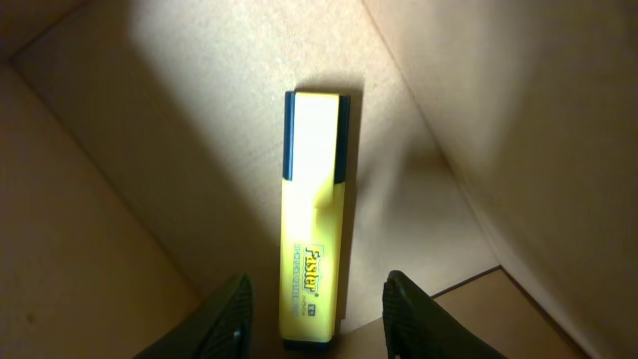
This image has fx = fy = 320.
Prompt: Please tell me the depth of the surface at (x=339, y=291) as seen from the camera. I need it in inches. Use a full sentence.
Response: In camera coordinates, the surface at (x=339, y=291) has a depth of 5.9 in.

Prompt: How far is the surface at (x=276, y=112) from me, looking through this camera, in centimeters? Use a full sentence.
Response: The surface at (x=276, y=112) lies at roughly 12.8 cm from the camera.

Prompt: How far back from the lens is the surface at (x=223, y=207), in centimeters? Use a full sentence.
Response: The surface at (x=223, y=207) is at a depth of 14.1 cm.

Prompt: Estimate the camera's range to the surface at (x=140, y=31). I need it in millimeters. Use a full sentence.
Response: In camera coordinates, the surface at (x=140, y=31) has a depth of 121 mm.

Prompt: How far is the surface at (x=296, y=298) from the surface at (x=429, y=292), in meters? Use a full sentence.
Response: The surface at (x=296, y=298) and the surface at (x=429, y=292) are 0.061 m apart.

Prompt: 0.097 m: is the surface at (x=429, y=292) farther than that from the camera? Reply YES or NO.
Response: YES.

